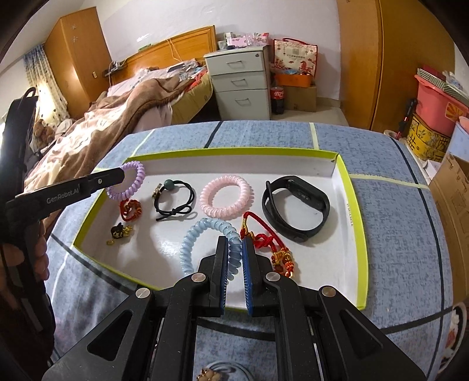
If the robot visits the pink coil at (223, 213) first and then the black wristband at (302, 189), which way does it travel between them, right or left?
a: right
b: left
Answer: a
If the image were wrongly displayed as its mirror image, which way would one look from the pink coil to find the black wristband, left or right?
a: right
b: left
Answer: b
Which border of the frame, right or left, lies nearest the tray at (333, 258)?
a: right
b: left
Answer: a
